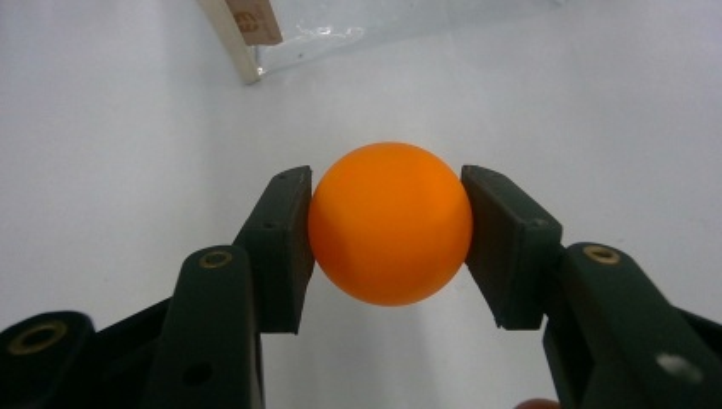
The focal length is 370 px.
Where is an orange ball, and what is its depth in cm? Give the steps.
Position in the image: (389, 212)
Edges: (309, 224), (470, 224)
Span in pixels = 470 - 309 = 161 px
True span ≈ 4.1 cm
Depth = focal length · true span / span in pixels = 370 · 4.1 / 161 = 9.4 cm
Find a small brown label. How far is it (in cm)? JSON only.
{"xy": [254, 24], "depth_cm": 16.2}
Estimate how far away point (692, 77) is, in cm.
18.3
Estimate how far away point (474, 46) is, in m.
0.20
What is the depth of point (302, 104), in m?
0.20
